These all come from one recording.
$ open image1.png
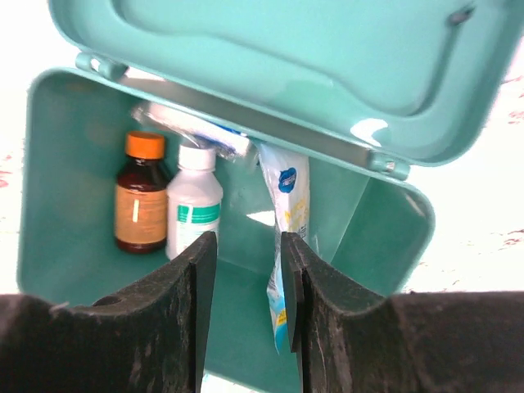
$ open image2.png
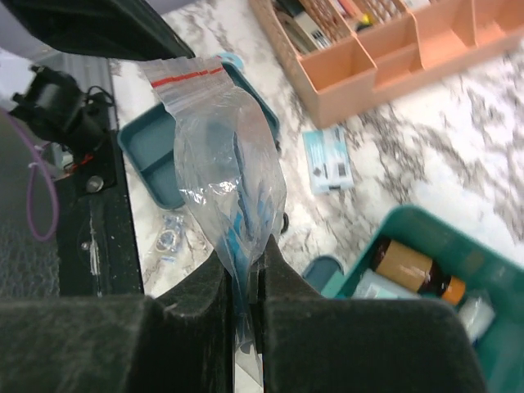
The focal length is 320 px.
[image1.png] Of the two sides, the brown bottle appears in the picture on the left.
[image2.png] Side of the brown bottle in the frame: right.
